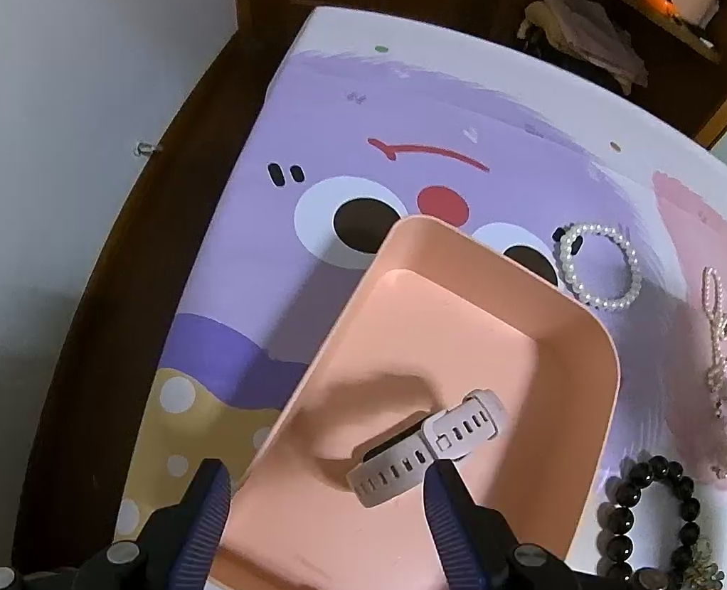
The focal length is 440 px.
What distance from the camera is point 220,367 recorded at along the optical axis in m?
0.20

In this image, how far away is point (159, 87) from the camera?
0.94 m

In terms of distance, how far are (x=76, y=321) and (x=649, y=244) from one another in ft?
3.16

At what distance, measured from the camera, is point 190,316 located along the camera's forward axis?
8.18 inches

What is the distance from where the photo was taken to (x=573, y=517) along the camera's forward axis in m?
0.15

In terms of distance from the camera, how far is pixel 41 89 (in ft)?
1.70

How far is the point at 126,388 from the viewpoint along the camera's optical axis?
78.7cm

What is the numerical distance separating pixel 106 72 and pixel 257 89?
0.62 m

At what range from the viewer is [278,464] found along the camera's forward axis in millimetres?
179

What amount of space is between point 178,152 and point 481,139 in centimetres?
101.1

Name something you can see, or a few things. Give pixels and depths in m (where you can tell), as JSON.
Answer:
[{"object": "pale watch", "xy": [424, 439], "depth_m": 0.140}, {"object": "pearl bracelet", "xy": [602, 265]}, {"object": "peach tray", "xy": [559, 333], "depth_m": 0.213}]

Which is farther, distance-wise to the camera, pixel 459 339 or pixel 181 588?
pixel 459 339

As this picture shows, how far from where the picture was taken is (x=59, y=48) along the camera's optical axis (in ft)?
1.72

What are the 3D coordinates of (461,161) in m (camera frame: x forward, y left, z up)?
(0.290, -0.068, 0.093)

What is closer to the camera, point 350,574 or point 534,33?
point 350,574

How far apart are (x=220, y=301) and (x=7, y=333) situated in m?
0.63

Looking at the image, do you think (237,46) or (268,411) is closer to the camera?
(268,411)

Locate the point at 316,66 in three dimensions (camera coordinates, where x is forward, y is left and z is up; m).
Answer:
(0.322, 0.033, 0.188)
